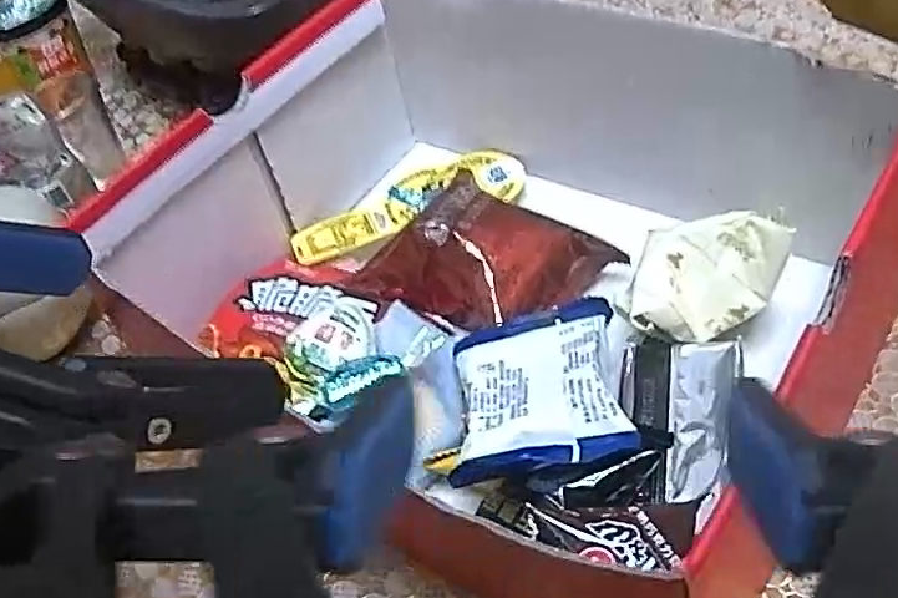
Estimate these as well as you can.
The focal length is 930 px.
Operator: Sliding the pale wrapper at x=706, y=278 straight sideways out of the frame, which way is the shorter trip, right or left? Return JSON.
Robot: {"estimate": "right"}
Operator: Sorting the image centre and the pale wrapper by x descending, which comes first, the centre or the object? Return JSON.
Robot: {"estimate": "the object"}
